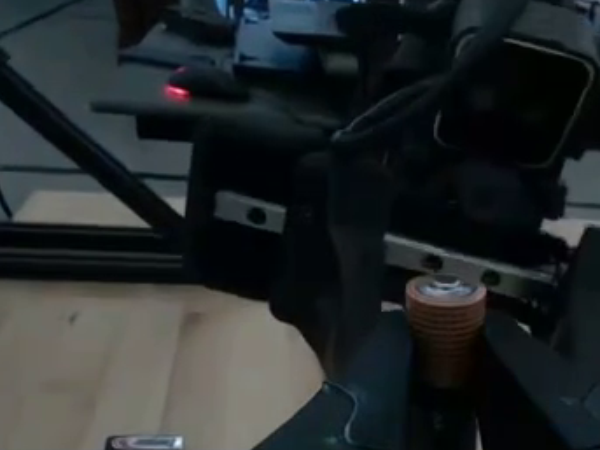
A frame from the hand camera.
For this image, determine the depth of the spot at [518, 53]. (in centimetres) 16.8 centimetres
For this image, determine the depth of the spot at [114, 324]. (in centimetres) 51.6 centimetres
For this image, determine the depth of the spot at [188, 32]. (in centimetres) 120.1 centimetres
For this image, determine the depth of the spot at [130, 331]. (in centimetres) 51.0 centimetres
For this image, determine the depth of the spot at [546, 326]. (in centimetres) 16.3 centimetres
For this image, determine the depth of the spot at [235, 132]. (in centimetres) 18.1 centimetres
